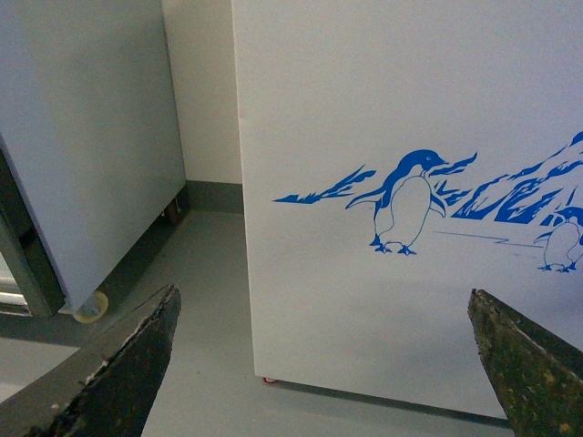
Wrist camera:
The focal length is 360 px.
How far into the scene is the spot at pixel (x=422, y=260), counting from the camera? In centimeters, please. Roughly 42 centimeters from the viewpoint.
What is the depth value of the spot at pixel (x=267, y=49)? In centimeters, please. Around 33 centimeters.
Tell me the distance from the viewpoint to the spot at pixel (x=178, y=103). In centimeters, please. Somewhere near 104 centimeters.
